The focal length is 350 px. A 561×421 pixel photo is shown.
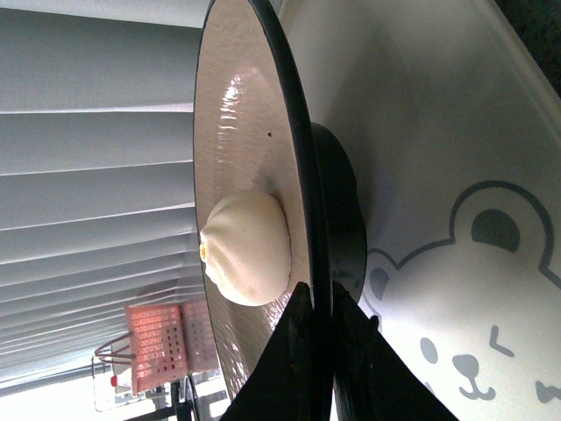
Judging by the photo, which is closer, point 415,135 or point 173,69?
point 415,135

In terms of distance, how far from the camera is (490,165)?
4.26 inches

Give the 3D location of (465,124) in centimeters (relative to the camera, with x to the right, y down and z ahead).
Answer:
(6.1, -3.0, 11.5)

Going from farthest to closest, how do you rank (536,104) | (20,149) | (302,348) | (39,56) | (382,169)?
1. (20,149)
2. (39,56)
3. (382,169)
4. (536,104)
5. (302,348)

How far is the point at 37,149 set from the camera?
395 millimetres

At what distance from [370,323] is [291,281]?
8.2 centimetres

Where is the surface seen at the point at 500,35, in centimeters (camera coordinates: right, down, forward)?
(6.3, -5.1, 9.8)

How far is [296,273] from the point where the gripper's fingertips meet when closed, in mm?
55

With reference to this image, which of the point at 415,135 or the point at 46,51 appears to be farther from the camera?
the point at 46,51

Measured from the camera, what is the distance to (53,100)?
1.024 ft

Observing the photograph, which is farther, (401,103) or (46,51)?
(46,51)

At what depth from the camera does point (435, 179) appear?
0.424 ft

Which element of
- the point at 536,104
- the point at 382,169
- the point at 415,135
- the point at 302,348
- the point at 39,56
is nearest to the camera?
the point at 302,348

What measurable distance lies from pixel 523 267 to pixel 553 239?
0.49 inches

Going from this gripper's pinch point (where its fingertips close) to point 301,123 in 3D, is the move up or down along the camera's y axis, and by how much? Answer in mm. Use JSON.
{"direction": "up", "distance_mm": 43}

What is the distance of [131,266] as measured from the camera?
2.958 ft

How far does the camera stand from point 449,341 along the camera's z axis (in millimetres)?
131

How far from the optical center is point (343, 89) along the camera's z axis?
177mm

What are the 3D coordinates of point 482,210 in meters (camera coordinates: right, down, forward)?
(0.066, -0.001, 0.112)

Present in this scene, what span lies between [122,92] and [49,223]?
1.045 feet

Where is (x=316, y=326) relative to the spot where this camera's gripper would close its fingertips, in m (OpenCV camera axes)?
(0.001, 0.004, -0.019)

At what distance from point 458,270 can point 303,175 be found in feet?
0.265

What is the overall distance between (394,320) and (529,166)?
0.295 feet

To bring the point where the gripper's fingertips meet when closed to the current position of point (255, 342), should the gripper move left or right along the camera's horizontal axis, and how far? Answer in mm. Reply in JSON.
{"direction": "left", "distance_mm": 23}

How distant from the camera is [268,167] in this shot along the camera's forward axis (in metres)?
0.178

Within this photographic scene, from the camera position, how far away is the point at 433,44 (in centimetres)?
12.3

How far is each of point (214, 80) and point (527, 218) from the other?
0.165 metres
